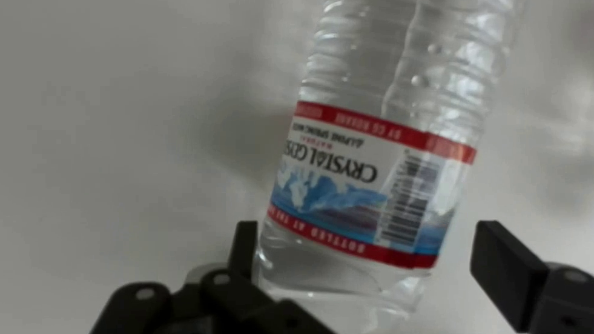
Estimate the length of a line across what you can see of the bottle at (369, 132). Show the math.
Physical span: about 5.7 cm
Edges: (295, 110), (471, 164)
Apparent span = sqrt((471 - 295)^2 + (164 - 110)^2) = 184 px
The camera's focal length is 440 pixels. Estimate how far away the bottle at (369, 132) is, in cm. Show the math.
Depth = focal length * physical span / apparent span = 440 * 5.7 / 184 = 13.6 cm
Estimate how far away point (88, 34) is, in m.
0.169
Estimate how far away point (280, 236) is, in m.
0.140
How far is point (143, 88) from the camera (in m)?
0.175
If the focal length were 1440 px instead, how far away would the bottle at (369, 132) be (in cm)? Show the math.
Depth = focal length * physical span / apparent span = 1440 * 5.7 / 184 = 44.6 cm
